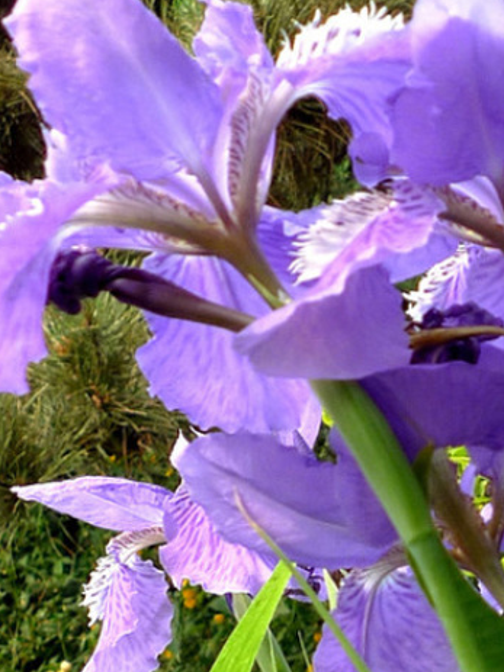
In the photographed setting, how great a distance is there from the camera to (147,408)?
2.46 m

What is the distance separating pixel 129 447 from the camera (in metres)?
2.53

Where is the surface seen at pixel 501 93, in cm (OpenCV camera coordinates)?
(5, -5, 26)

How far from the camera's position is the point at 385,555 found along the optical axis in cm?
30

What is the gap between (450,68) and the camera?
0.25m

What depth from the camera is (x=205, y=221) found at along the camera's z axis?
285mm

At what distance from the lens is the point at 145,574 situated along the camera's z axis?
1.48 feet

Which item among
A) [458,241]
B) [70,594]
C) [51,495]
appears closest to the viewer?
[458,241]

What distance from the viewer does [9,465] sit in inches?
98.8

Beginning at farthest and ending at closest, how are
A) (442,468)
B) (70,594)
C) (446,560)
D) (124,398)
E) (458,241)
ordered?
(70,594) > (124,398) > (458,241) > (442,468) > (446,560)

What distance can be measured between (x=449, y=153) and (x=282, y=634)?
2.20 meters

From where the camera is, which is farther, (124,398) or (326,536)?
(124,398)

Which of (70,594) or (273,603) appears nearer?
(273,603)

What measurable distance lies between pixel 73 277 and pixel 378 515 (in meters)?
0.09

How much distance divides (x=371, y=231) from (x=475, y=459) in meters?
0.07

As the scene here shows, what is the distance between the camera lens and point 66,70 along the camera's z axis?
266 mm

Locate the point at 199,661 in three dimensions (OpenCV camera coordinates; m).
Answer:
(-0.11, 0.70, 2.57)

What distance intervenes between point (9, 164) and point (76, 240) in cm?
293

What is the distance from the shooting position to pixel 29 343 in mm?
267

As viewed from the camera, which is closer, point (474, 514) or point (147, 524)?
point (474, 514)

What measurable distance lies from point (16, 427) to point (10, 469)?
0.09 metres

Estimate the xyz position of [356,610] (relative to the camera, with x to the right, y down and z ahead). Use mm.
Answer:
(28, 74, 318)

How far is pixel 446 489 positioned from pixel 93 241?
10 centimetres
